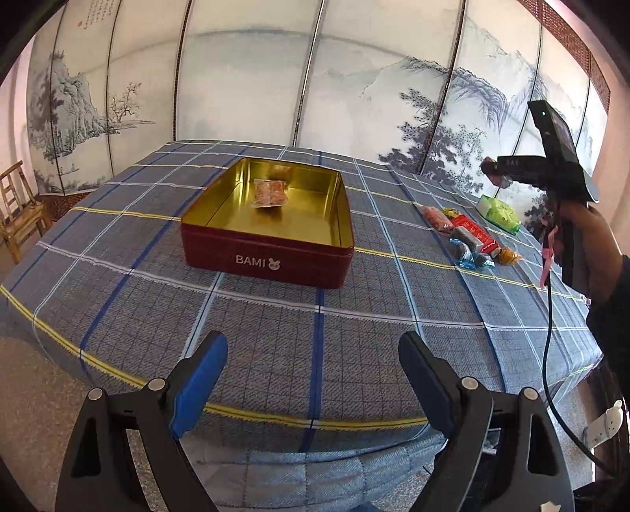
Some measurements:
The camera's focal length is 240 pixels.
Can you tell me which is farther away, pixel (224, 205) or pixel (380, 383)?
Pixel (224, 205)
What's the distance to pixel (343, 132) from the camera position?
77.6 centimetres
What's the camera's distance to pixel (185, 104)?
68.0 centimetres
